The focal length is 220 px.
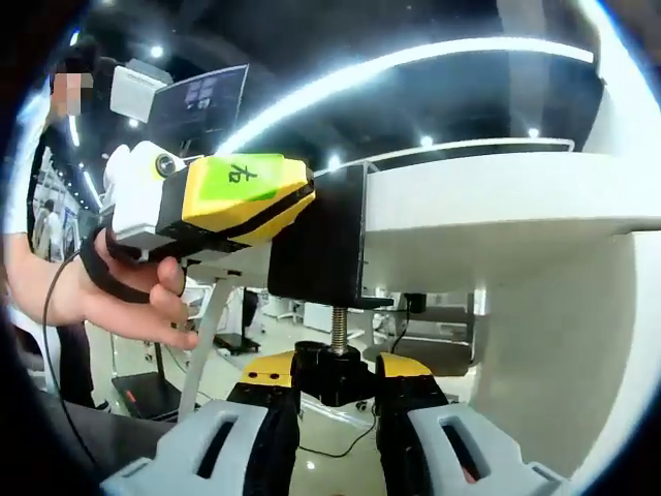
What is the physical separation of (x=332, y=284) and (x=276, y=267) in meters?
0.03

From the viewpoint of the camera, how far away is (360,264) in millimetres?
73

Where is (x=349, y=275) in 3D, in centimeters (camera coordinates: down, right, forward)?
(0.9, 0.3, 7.3)

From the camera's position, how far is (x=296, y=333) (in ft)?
8.69

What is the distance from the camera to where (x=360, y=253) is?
7.3 centimetres

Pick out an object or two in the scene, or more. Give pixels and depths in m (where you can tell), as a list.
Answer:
- black knob (336,378): 0.085 m
- floor cable (344,454)
- black clamp fixture (322,246): 0.081 m
- white desk (496,196): 0.054 m

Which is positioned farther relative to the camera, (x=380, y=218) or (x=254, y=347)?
(x=254, y=347)

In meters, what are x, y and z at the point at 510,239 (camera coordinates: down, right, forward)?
(-0.004, 0.062, 0.063)

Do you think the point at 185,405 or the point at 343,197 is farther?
the point at 185,405

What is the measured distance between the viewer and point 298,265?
87 mm

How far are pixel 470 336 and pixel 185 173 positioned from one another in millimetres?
1273

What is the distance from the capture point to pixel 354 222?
7.5 cm

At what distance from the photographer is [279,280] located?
0.09m

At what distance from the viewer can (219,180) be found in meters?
0.07

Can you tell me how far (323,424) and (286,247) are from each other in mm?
1132

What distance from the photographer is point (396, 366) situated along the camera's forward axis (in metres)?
0.08

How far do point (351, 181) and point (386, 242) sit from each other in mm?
27

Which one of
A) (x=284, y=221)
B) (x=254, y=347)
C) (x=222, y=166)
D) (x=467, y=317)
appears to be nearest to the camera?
(x=222, y=166)
